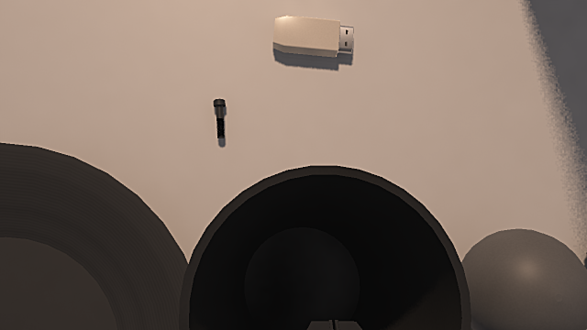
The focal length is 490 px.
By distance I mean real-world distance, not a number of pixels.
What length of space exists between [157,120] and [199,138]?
0.02 metres

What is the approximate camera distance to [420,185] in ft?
0.85

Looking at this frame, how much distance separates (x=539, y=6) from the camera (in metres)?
0.28

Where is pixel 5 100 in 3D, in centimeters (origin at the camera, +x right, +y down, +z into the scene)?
(-14.7, -3.3, 25.2)

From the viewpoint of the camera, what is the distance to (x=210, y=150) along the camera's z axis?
0.836ft

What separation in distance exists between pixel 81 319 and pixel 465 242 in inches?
7.63

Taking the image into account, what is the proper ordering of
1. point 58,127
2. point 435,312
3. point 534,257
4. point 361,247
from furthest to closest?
point 58,127
point 361,247
point 534,257
point 435,312

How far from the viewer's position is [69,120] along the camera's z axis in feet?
0.83

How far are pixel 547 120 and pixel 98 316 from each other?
0.830 ft

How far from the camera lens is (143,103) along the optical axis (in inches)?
10.11

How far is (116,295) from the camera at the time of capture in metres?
0.23

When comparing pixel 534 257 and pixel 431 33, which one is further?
pixel 431 33

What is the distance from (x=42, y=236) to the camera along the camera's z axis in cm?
23.7

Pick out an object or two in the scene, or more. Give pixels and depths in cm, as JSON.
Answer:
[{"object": "bolt", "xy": [219, 116], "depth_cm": 25.3}, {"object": "cup", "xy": [325, 258], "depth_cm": 24.6}, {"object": "plug", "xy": [312, 36], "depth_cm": 25.9}, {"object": "ball", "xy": [526, 283], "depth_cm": 20.0}]

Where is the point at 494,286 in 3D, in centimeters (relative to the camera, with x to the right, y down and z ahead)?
(8.4, 5.1, 20.6)

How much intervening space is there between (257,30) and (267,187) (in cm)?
13.7

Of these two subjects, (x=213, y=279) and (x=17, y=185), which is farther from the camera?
(x=17, y=185)

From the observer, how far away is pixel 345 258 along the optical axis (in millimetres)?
247
